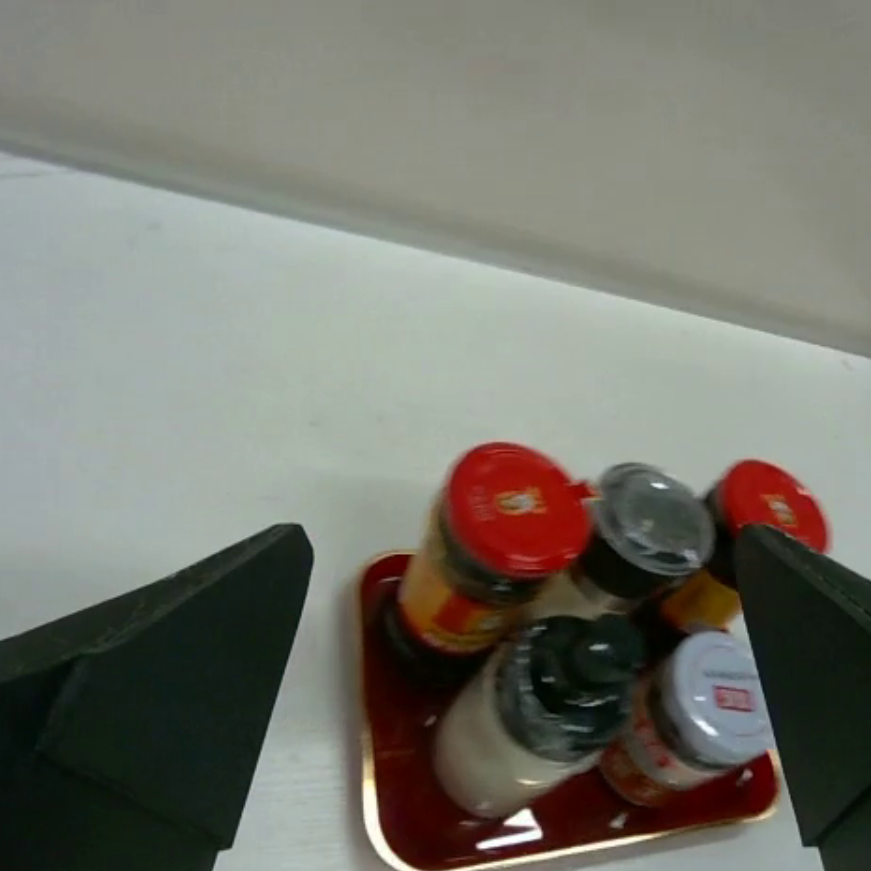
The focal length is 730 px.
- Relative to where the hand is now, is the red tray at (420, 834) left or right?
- Left.
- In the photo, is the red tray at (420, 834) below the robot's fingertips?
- Yes.
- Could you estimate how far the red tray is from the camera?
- Roughly 341 mm.
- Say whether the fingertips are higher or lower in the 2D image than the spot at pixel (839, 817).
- Higher.
